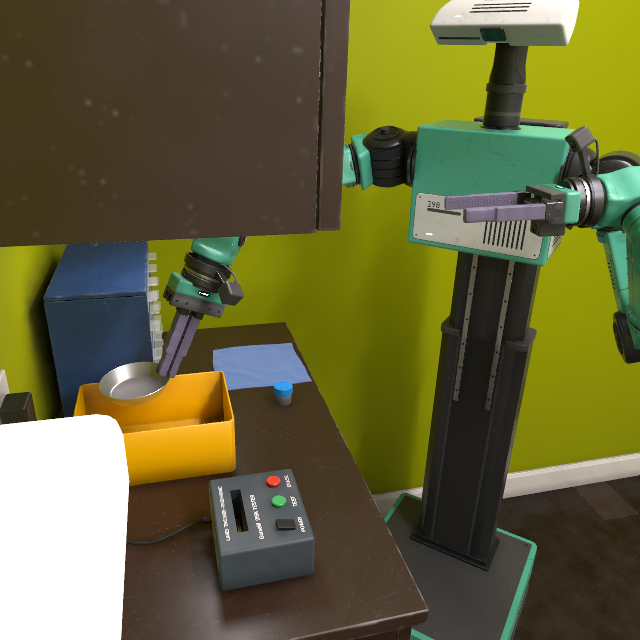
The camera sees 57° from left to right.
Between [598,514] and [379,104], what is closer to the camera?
[379,104]

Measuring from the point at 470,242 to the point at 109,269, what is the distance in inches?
24.75

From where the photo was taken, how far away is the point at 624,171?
767 millimetres

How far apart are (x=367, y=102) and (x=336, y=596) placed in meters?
1.136

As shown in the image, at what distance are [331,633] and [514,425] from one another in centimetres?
85.7

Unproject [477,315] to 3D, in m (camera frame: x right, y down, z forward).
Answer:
(0.343, -0.010, 1.276)

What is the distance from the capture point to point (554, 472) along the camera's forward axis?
6.919 ft

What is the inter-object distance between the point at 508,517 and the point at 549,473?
0.780 feet

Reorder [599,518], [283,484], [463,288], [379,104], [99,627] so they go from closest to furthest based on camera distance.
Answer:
[99,627]
[283,484]
[463,288]
[379,104]
[599,518]

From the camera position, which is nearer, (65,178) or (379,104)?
(65,178)

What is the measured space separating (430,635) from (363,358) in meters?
0.729

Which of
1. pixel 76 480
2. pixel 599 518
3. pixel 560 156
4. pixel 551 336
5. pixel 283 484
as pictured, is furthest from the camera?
pixel 599 518

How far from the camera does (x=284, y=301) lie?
62.21 inches

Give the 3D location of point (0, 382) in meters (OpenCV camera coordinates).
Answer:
(-0.380, 0.074, 0.696)

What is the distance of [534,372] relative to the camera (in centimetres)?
191.0

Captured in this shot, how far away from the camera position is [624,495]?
2129 mm

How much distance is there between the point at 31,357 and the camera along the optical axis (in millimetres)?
891

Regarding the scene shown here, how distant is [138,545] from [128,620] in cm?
10.8

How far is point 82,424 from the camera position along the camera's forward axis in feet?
0.388

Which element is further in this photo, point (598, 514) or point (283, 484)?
point (598, 514)

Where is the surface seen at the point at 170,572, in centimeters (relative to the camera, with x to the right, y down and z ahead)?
(-17.7, 29.9, 69.3)

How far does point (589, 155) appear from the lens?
0.918m

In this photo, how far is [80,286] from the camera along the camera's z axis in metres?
0.926
